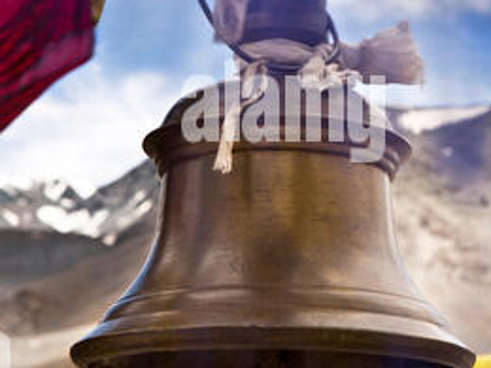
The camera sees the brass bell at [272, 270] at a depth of 32.5in.
